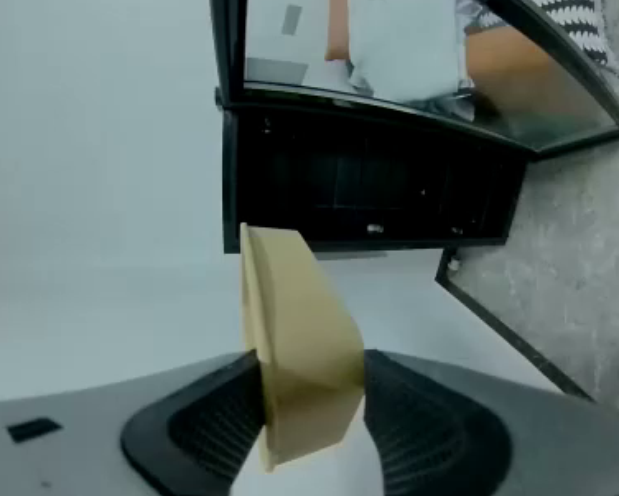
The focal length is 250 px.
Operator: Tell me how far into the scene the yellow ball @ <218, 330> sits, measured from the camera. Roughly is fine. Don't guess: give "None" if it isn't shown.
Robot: None
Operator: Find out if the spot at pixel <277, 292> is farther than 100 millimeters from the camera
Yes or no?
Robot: yes
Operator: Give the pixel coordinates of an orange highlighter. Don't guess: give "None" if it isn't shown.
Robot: None
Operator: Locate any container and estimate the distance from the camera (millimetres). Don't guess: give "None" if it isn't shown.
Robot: <298, 345>, 108 millimeters
